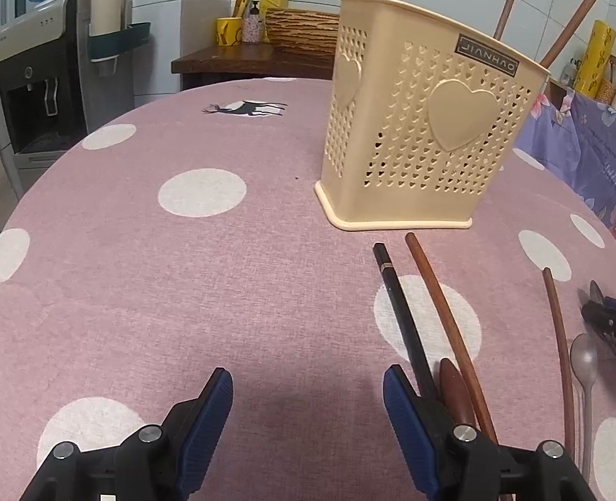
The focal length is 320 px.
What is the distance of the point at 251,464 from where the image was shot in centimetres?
10.7

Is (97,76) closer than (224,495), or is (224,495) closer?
(224,495)

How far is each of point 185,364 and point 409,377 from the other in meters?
0.112

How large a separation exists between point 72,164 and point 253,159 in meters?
0.200

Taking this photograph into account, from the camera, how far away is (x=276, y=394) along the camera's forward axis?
133 millimetres

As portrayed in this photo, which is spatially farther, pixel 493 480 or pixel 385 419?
pixel 385 419

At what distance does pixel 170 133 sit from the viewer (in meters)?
0.313

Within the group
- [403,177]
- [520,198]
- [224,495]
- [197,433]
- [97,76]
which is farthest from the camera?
[97,76]

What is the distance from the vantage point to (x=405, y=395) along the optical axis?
0.091m

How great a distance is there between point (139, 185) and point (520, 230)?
356 millimetres

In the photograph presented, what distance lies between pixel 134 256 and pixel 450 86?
0.216 m

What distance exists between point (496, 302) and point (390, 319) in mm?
88

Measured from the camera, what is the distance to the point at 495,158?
0.659ft

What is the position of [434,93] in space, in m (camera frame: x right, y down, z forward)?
(0.071, -0.091, 0.155)

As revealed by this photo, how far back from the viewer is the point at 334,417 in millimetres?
127

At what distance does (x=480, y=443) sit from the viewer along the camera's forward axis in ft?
0.203

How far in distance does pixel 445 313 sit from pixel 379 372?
2.33 inches

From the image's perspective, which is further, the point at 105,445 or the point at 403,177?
the point at 403,177

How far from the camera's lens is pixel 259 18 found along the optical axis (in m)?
0.838

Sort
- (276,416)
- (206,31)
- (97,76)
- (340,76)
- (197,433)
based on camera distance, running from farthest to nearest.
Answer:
(206,31) → (97,76) → (340,76) → (276,416) → (197,433)

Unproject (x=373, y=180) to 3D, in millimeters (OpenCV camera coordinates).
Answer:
(42, -45, 199)

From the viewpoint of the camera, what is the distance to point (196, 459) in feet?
0.223

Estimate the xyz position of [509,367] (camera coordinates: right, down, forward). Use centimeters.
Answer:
(12.3, 6.7, 15.5)
